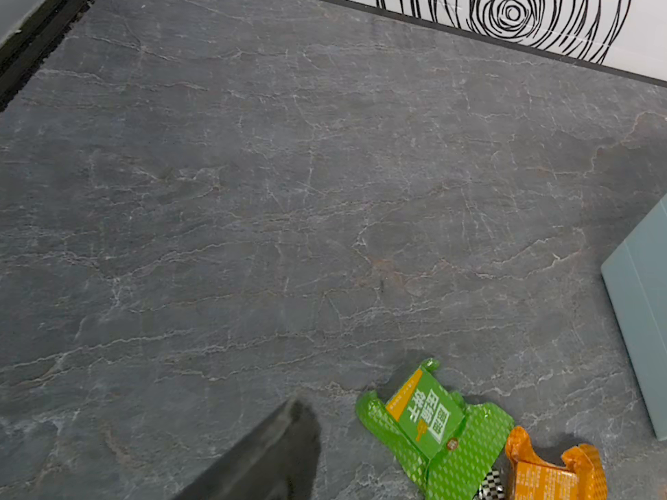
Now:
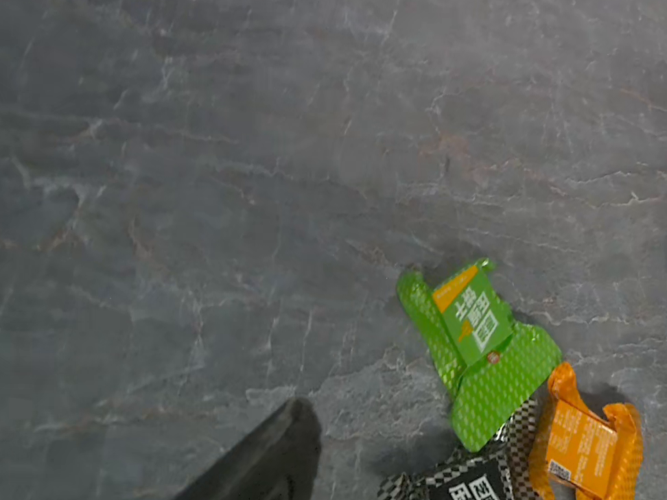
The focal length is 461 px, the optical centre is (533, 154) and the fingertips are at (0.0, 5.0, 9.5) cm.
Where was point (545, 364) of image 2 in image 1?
[500, 434]
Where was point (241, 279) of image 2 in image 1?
[214, 450]
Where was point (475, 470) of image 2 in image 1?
out of view
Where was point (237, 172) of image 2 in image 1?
[194, 357]
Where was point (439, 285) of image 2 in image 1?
[391, 396]
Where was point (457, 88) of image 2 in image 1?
[378, 216]
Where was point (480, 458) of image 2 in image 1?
out of view
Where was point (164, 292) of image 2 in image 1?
[147, 485]
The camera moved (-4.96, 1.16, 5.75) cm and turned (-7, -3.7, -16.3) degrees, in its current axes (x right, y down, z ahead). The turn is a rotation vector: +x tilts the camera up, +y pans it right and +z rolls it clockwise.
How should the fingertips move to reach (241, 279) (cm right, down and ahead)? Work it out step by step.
Same point in image 1: (214, 450)
Lens distortion: small, but non-square pixels can throw off triangulation
Depth ≈ 22.2 cm
Right of the camera ≈ -14.1 cm
Down from the camera ≈ 5.6 cm
Offset = (right, down, depth) − fingertips = (-14.1, 5.6, 22.2) − (0.0, 5.0, 9.5) = (-14.1, 0.6, 12.7) cm
Would closing now pinch that exact spot? no
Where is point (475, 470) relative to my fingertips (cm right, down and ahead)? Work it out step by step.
Same point in image 1: out of view, so can't triangulate
Depth ≈ 21.7 cm
Right of the camera ≈ -2.7 cm
Down from the camera ≈ 14.0 cm
Offset = (right, down, depth) − fingertips = (-2.7, 14.0, 21.7) − (0.0, 5.0, 9.5) = (-2.7, 9.0, 12.2) cm
Would closing now pinch that exact spot? no
